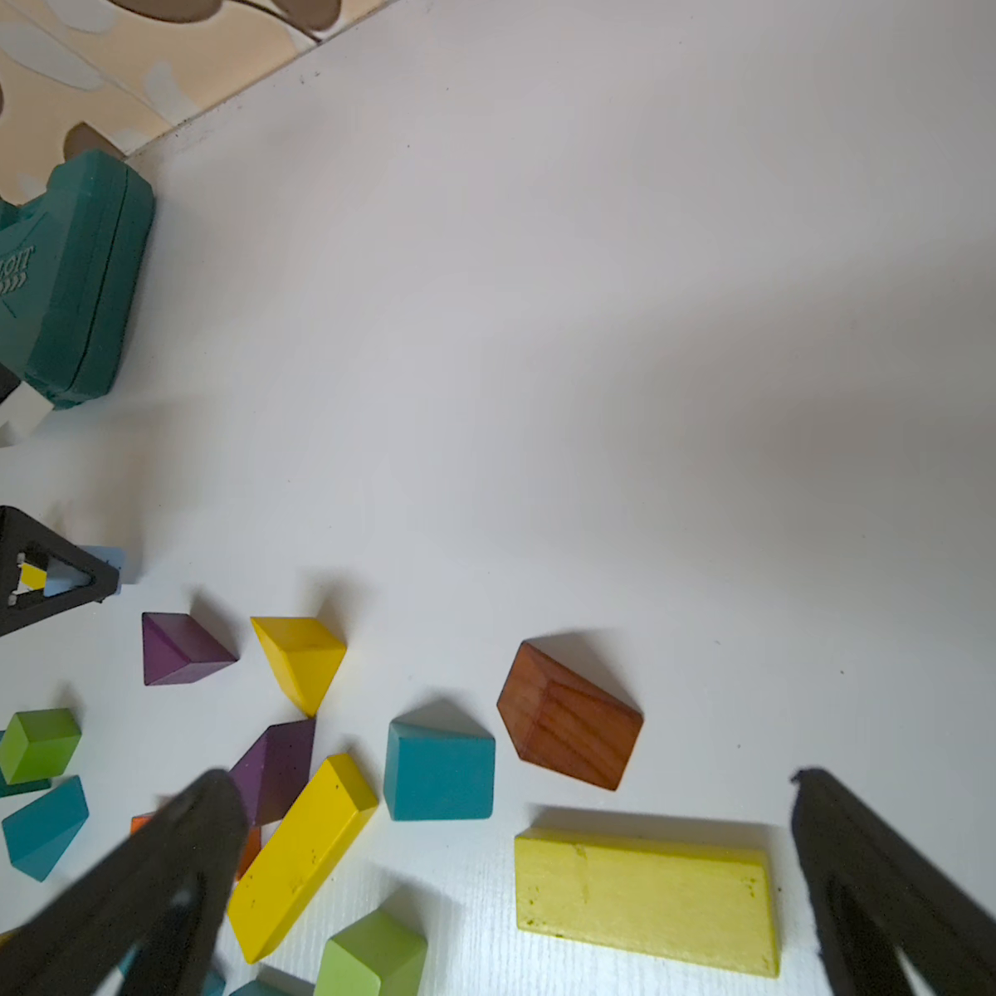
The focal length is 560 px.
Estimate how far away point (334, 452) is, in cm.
32.1
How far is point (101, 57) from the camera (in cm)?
48.9
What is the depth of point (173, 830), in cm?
8.1
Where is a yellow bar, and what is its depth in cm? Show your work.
Location: (669, 900)
Opposite edges: (516, 890), (773, 914)
Apparent size = √((773 - 516)² + (914 - 890)²) = 258 px
Actual size ≈ 8.7 cm
Depth = focal length × actual size / apparent size = 560 × 8.7 / 258 = 18.9 cm
